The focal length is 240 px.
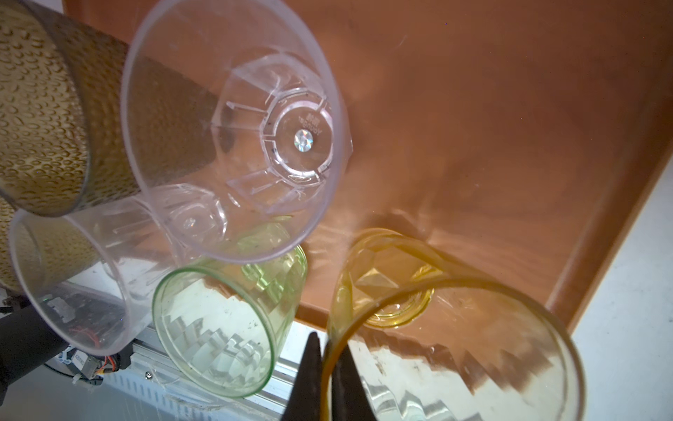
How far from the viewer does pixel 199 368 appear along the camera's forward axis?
13.8 cm

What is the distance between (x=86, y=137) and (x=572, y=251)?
0.239m

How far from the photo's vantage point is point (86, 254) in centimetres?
16.4

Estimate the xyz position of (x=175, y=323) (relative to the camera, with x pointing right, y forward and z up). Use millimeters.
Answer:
(-86, 137, -62)

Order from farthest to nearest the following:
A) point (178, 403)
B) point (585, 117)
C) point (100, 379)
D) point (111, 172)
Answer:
1. point (100, 379)
2. point (178, 403)
3. point (585, 117)
4. point (111, 172)

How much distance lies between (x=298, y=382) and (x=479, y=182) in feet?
0.455

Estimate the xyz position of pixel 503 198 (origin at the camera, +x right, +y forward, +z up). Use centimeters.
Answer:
(10.7, 13.9, 0.6)

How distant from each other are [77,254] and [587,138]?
0.313 meters

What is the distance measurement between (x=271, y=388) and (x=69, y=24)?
275mm

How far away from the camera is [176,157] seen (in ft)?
0.351

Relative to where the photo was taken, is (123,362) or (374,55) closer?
(374,55)

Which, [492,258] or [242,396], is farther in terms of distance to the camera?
[492,258]

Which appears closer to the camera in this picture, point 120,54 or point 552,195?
point 120,54

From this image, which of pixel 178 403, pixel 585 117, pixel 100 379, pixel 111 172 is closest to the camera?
pixel 111 172

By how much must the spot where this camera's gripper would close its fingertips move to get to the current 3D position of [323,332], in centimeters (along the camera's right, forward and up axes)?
(0.1, 9.6, -4.3)

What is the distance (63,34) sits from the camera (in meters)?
0.080

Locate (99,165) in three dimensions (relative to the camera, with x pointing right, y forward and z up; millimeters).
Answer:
(-84, 88, 16)

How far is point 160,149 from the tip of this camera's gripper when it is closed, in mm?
100

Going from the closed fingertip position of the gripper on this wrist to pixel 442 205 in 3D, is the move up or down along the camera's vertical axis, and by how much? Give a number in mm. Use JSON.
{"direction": "up", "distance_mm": 53}

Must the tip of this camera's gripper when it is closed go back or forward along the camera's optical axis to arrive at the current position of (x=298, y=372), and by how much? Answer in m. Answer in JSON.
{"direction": "back", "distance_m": 0.022}

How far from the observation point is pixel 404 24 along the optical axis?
13.2 centimetres

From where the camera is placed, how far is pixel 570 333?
0.458 ft

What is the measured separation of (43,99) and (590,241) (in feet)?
0.839

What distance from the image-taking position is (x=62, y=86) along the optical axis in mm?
79

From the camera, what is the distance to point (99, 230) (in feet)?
0.363

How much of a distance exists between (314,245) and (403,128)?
98mm

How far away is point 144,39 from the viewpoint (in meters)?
0.077
